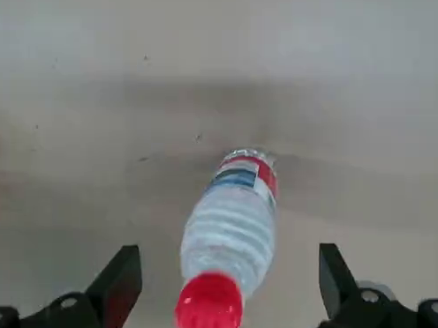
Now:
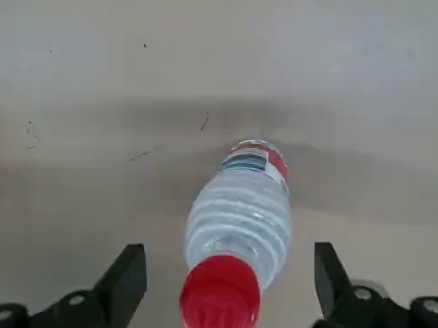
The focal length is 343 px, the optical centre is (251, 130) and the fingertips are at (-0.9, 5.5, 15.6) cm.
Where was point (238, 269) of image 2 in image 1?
[223, 286]
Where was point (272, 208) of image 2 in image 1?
[256, 228]
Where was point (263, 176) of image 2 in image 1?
[251, 195]
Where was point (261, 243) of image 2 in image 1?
[245, 260]
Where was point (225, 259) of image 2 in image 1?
[213, 277]
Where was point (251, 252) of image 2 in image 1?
[235, 269]
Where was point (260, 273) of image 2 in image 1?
[245, 284]
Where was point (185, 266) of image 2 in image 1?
[180, 276]
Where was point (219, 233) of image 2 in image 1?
[209, 251]
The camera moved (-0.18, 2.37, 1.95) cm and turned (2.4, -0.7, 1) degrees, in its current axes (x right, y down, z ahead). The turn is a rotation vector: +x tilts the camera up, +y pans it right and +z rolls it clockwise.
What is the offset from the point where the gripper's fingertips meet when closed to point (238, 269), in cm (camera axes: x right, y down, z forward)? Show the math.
In image 1: (223, 286)
Lens distortion: small
Corrected for the turn = (223, 286) rotated by (-2.4, 0.7, -1) degrees = (230, 304)
Parallax in y = 304 - 269 = 35 px
Pixels from centre = 304 - 130 = 174 px
Depth = (focal length · move down - pixels from centre · move ahead) / parallax = (343 · 2.37 - 174 · 1.95) / 35 = (812.91 - 339.3) / 35 = 473.61 / 35 = 13.5 cm
Right of the camera = (x - centre x) · depth / focal length = (238 - 251) · 13.5 / 343 = -0.5 cm
Down from the camera = (y - centre y) · depth / focal length = (269 - 130) · 13.5 / 343 = 5.5 cm
Offset = (right, down, depth) - fingertips = (-0.5, 5.5, 13.5) - (-0.9, 5.5, 15.6) = (0.4, 0.0, -2.1) cm
If I closed now, would that point be between the fingertips? yes
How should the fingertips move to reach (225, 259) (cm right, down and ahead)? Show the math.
In image 1: (213, 277)
Lens distortion: small
Corrected for the turn = (213, 277) rotated by (-2.4, 0.7, -1) degrees = (219, 295)
Parallax in y = 295 - 259 = 36 px
Pixels from centre = 295 - 130 = 165 px
Depth = (focal length · move down - pixels from centre · move ahead) / parallax = (343 · 2.37 - 165 · 1.95) / 36 = (812.91 - 321.75) / 36 = 491.16 / 36 = 13.6 cm
Right of the camera = (x - centre x) · depth / focal length = (225 - 251) · 13.6 / 343 = -1.0 cm
Down from the camera = (y - centre y) · depth / focal length = (259 - 130) · 13.6 / 343 = 5.1 cm
Offset = (right, down, depth) - fingertips = (-1.0, 5.1, 13.6) - (-0.9, 5.5, 15.6) = (-0.1, -0.4, -2.0) cm
If I closed now, would that point be between the fingertips? yes
